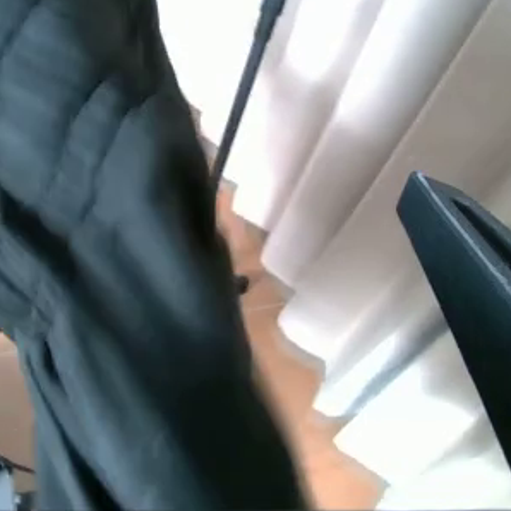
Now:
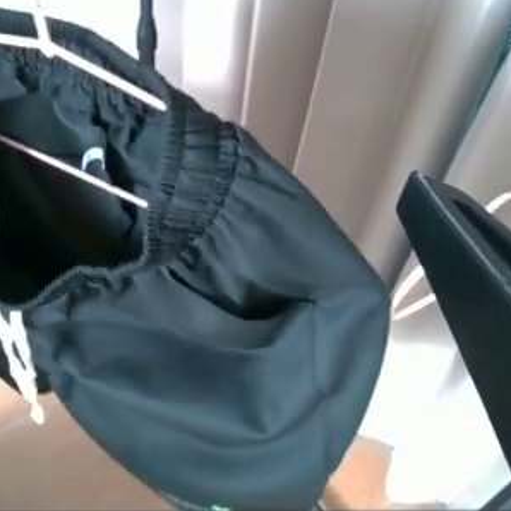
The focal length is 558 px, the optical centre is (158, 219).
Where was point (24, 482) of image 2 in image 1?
[19, 409]
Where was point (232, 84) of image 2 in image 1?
[332, 76]
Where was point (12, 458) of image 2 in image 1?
[13, 383]
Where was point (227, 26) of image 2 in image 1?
[346, 14]
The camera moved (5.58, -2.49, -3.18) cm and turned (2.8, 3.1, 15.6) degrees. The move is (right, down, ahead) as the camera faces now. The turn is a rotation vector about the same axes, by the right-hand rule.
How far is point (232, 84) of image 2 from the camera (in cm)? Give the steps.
In image 1: (332, 76)
Lens distortion: small
Corrected for the turn = (332, 76) rotated by (-2.8, -3.1, -15.6) degrees = (258, 70)
Parallax in x = 258 - 232 = 26 px
Pixels from centre = 258 - 158 = 100 px
Depth = (focal length × move right - pixels from centre × move ahead) / parallax = (558 × 5.58 - 100 × (-3.18)) / 26 = (3113.64 - (-318)) / 26 = 3431.64 / 26 = 132.0 cm
